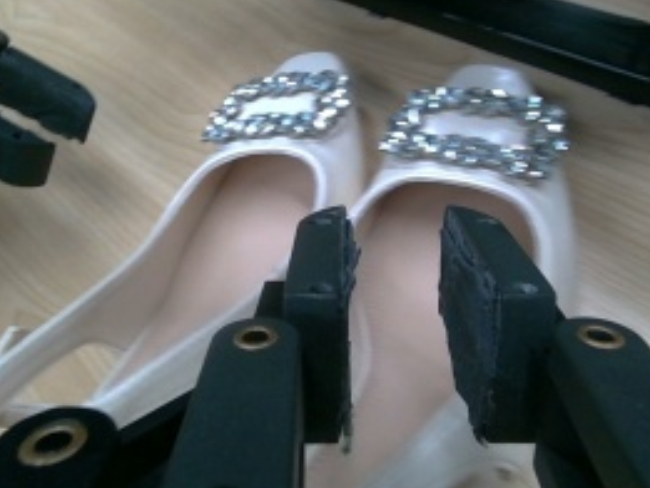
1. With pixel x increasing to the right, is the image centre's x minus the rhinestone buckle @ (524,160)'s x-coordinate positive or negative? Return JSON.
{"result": "negative"}
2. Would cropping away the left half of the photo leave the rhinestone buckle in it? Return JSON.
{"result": "yes"}
